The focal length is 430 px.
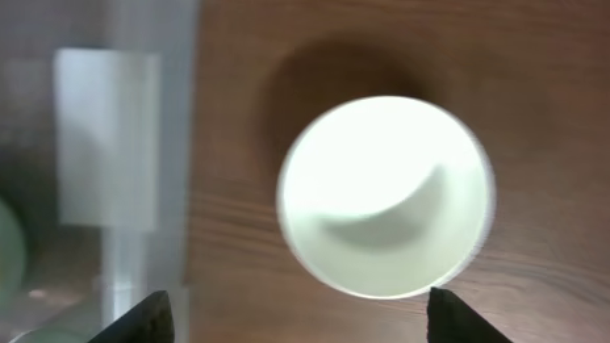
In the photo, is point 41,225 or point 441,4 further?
point 41,225

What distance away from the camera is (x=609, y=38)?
268 mm

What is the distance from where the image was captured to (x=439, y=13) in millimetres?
272

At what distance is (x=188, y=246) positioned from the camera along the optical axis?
0.308m

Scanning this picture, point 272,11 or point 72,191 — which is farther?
point 72,191

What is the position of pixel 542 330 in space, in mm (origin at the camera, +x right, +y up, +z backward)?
(164, -110, -302)

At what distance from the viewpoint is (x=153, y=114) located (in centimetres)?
28.9

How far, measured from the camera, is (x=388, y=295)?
0.850ft

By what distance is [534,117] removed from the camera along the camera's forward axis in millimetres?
279

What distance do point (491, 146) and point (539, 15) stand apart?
87 mm

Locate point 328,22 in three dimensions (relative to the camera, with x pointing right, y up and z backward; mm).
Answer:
(15, 97, -277)

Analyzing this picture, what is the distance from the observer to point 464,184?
0.280 m

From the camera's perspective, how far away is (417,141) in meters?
0.282

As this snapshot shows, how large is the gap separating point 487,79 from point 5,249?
1.097 ft

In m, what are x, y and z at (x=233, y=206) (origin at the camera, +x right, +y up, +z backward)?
(-0.051, -0.025, -0.301)

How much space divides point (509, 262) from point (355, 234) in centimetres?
10.6

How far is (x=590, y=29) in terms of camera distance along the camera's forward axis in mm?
268

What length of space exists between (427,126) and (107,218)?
23.2 cm

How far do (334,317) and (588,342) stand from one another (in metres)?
0.175

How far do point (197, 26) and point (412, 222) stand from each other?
0.639 ft

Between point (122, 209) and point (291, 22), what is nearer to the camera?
point (291, 22)
